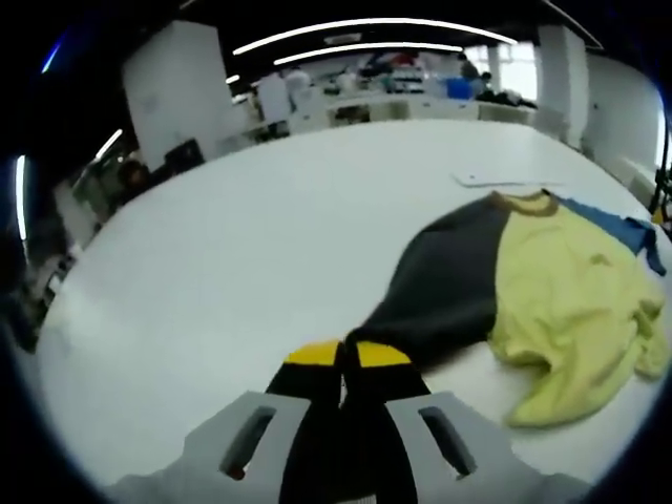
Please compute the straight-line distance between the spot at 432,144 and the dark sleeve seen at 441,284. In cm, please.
44.2 centimetres
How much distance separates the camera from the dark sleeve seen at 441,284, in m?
0.162 metres
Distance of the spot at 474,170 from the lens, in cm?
33.8 centimetres
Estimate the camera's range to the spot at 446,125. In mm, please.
643 millimetres
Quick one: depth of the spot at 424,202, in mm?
281 millimetres
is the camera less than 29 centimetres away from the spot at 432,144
Nope
